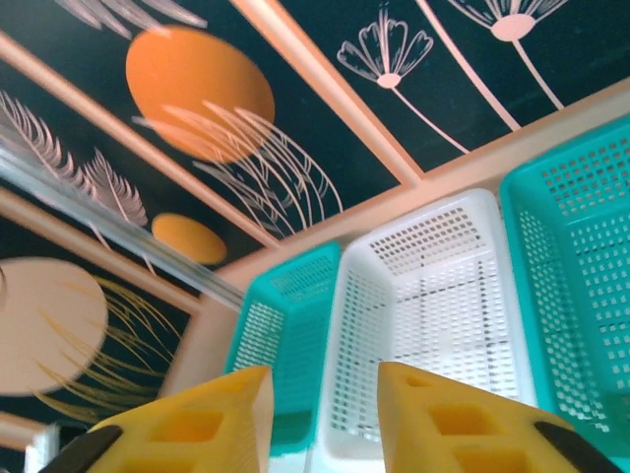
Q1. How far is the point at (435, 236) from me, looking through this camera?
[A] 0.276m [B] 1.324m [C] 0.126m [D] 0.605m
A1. D

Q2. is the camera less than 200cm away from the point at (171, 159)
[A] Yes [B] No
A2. A

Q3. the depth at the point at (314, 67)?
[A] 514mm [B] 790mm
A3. A

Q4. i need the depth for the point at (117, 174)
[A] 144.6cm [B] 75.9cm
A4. B

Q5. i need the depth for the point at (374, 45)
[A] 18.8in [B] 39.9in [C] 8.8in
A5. A

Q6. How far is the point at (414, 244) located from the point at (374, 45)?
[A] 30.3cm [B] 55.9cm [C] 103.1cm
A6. A

